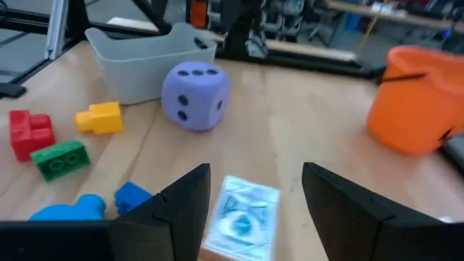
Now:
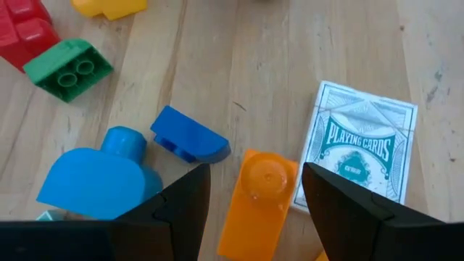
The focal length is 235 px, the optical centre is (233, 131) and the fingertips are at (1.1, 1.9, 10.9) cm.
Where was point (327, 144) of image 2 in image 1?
[227, 210]
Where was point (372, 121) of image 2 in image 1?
[254, 197]
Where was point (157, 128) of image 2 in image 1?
[120, 194]
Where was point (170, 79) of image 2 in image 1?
[130, 171]
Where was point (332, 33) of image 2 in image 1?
[236, 153]
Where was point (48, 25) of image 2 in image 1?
[53, 132]
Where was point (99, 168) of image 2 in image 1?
[71, 216]
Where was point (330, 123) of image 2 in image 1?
[229, 198]
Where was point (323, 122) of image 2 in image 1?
[225, 197]
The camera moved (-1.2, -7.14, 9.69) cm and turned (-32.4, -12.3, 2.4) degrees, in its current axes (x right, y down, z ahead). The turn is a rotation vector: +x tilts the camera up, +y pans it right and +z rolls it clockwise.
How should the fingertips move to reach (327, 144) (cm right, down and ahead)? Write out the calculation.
Match in image 1: (227, 210)
Lens distortion: small
Corrected for the turn = (227, 210) rotated by (32.4, 12.3, -2.4) degrees = (279, 72)
Parallax in y = 72 − 144 = -72 px
Pixels from centre = 72 − 131 = -59 px
Depth = (focal length × move down − pixels from centre × move ahead) / parallax = (235 × (-7.14) − (-59) × 9.69) / (-72) = (-1677.9 − (-571.71)) / (-72) = -1106.19 / (-72) = 15.4 cm
Right of the camera = (x − centre x) × depth / focal length = (327 − 233) × 15.4 / 235 = 6.2 cm
Down from the camera = (y − centre y) × depth / focal length = (144 − 131) × 15.4 / 235 = 0.9 cm
Offset = (right, down, depth) − fingertips = (6.2, 0.9, 15.4) − (1.1, 1.9, 10.9) = (5.1, -1.0, 4.5) cm
Between the fingers? no
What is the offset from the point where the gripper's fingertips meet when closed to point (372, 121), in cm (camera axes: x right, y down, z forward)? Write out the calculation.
Match in image 1: (254, 197)
Lens distortion: small
Corrected for the turn = (254, 197) rotated by (32.4, 12.3, -2.4) degrees = (308, 58)
Parallax in x = 308 − 372 = -64 px
Pixels from centre = 308 − 233 = 75 px
Depth = (focal length × move right − pixels from centre × move ahead) / parallax = (235 × (-1.2) − 75 × 9.69) / (-64) = (-282 − 726.75) / (-64) = -1008.75 / (-64) = 15.8 cm
Right of the camera ≈ 9.5 cm
Down from the camera ≈ -0.7 cm
Offset = (right, down, depth) − fingertips = (9.5, -0.7, 15.8) − (1.1, 1.9, 10.9) = (8.4, -2.6, 4.9) cm
Between the fingers? no
